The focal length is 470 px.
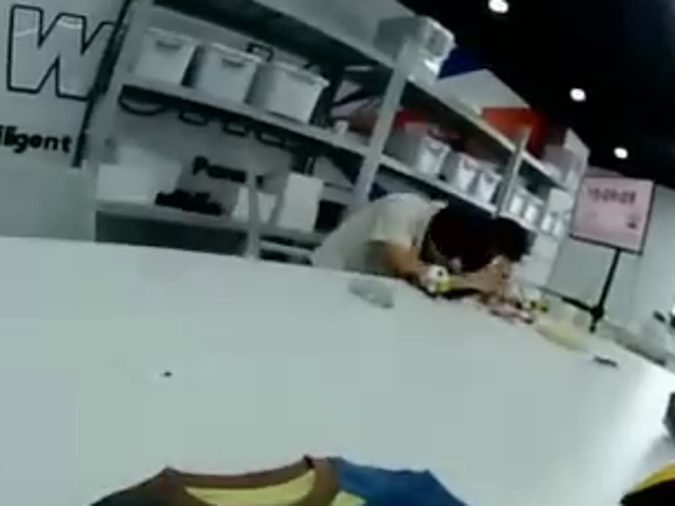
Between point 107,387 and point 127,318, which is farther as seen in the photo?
point 127,318

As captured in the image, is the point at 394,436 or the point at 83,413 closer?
the point at 83,413

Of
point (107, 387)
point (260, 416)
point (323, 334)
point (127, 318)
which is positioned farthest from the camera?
point (323, 334)

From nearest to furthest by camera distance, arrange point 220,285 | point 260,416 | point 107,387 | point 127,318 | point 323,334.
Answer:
point 107,387 < point 260,416 < point 127,318 < point 323,334 < point 220,285

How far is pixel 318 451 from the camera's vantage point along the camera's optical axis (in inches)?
13.66

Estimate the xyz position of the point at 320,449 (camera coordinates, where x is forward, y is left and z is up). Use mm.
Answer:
(351, 15, -155)

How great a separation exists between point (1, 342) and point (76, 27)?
1772mm

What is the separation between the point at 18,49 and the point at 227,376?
1.813 meters

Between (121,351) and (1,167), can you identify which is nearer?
(121,351)

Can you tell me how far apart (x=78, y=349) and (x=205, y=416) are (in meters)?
0.142

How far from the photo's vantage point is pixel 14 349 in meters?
0.329

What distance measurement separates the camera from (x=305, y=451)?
1.119 feet

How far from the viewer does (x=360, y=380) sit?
1.773ft

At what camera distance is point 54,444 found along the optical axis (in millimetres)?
238

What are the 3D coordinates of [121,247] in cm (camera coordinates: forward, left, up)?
(80.8, 39.7, 2.5)

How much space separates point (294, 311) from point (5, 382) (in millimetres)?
514

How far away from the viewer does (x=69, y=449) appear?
242mm

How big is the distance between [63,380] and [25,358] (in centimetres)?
4.8

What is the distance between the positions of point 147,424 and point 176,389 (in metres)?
0.069

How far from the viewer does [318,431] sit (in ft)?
1.246

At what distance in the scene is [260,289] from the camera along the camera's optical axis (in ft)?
2.729

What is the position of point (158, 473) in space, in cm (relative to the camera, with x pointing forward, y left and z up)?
(24.7, 11.1, -12.7)

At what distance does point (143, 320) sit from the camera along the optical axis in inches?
19.74
